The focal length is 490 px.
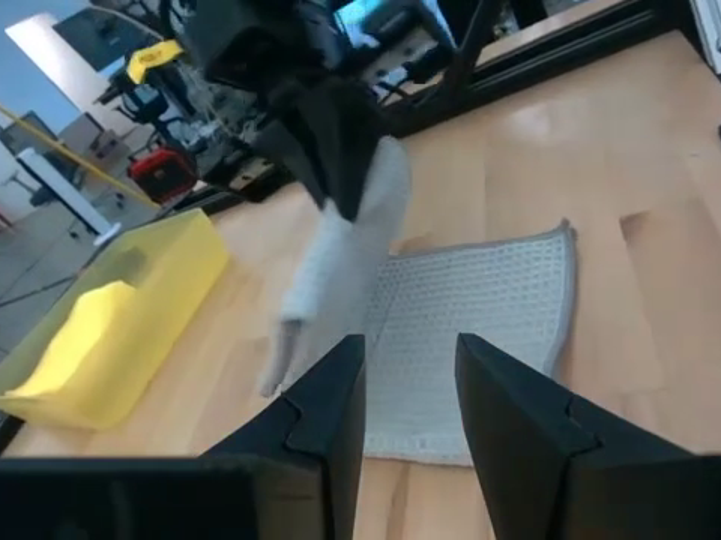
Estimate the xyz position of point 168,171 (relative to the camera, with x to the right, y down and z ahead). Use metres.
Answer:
(-1.530, -0.787, 3.908)

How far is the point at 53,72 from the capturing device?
4.26 metres

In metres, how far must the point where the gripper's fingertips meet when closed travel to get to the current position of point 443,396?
0.19

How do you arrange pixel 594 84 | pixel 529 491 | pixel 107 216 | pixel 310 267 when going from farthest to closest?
1. pixel 107 216
2. pixel 594 84
3. pixel 310 267
4. pixel 529 491

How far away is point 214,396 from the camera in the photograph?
40.5 cm

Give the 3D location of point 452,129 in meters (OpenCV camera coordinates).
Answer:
(0.102, -0.154, 0.534)

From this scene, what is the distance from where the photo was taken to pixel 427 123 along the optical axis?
0.57 m

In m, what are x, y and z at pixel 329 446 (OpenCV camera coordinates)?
(-0.004, 0.022, 0.061)

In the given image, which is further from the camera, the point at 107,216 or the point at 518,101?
the point at 107,216

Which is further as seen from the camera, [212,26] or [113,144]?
[113,144]

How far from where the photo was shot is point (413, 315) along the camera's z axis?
0.35 m

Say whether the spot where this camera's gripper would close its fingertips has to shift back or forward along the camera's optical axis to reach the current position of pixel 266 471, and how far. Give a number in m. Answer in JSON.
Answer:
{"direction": "back", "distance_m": 0.073}

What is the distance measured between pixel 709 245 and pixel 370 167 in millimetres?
199

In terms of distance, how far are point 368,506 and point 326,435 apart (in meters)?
0.23

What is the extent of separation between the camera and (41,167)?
3.98m

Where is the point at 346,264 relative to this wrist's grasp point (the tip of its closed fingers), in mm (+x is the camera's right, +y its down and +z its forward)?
(-20, -23, 166)

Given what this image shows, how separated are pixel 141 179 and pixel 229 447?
4.32 meters

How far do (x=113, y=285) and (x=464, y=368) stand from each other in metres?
0.54

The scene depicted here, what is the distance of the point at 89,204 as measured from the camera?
420.9cm

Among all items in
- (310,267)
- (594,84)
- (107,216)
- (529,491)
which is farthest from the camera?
(107,216)

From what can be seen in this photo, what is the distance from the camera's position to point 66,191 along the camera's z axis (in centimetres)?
410.6

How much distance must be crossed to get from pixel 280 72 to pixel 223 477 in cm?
29.4

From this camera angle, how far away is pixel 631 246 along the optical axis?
296 mm

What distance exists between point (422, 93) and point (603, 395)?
0.44 metres

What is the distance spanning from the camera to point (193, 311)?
529 mm

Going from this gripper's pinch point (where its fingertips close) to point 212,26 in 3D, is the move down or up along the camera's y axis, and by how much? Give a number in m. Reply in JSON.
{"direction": "up", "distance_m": 0.153}

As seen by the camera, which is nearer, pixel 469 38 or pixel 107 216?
pixel 469 38
